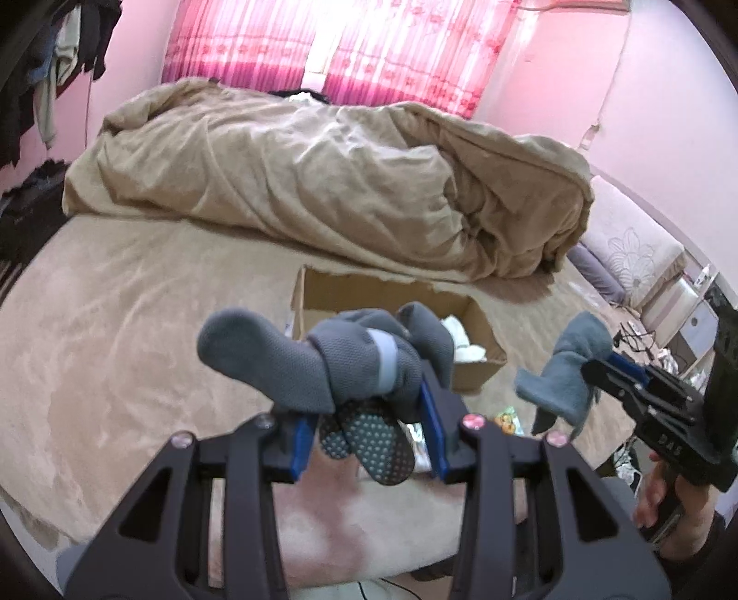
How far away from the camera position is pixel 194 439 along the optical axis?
65mm

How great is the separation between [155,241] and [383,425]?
1.526 ft

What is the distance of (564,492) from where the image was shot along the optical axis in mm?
44

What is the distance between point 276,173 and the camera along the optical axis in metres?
0.414

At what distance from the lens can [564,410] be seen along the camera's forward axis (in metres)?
0.148

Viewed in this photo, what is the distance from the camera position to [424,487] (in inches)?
9.50

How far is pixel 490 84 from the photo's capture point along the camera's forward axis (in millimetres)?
2181

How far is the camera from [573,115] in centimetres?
141.7

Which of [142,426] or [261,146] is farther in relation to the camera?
[261,146]

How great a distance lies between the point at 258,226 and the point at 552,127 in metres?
2.459

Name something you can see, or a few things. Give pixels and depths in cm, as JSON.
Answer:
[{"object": "small colourful packet", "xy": [507, 417], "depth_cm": 30.5}, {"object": "open cardboard box", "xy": [350, 291], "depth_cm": 35.5}, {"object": "crumpled tan duvet", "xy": [323, 184], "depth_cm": 42.8}]

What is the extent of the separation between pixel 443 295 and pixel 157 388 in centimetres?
37.6

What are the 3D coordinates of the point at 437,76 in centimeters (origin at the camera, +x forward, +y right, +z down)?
(206.6, 68.2, -215.4)

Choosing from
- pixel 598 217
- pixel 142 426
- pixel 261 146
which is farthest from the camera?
pixel 598 217

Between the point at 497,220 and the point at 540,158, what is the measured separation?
0.176 m

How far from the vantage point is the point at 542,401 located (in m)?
0.152

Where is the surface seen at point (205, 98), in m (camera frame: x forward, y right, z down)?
(0.491, -0.405, -0.503)

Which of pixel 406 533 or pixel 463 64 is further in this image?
pixel 463 64
